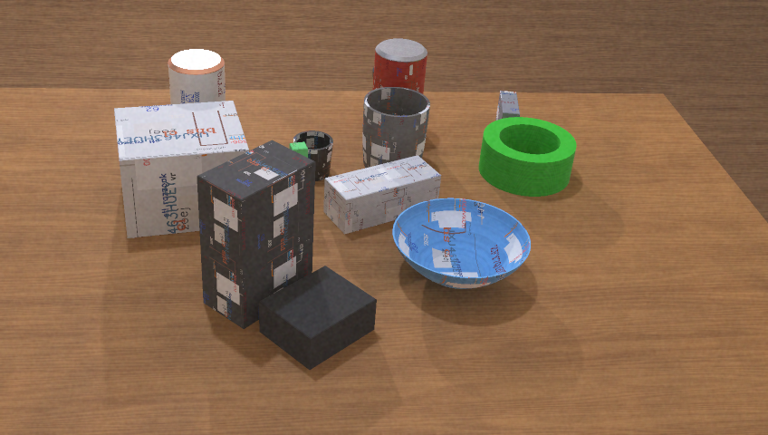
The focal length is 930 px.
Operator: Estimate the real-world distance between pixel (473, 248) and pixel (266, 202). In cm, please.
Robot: 27
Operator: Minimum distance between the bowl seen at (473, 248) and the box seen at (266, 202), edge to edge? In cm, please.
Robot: 8
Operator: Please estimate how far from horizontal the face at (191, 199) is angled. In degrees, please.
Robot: 90
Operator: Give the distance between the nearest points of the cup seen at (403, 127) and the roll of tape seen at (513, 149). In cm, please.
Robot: 7
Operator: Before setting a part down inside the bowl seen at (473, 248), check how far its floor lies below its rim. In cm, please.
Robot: 5
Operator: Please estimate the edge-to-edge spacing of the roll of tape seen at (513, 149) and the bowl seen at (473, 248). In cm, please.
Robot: 11
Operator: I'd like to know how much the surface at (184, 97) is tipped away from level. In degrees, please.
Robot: 90
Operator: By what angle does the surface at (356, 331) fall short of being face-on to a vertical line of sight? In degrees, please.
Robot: 90
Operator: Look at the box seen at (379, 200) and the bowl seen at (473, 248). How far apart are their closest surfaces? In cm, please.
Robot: 4
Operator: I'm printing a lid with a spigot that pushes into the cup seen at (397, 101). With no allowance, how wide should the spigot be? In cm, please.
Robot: 7
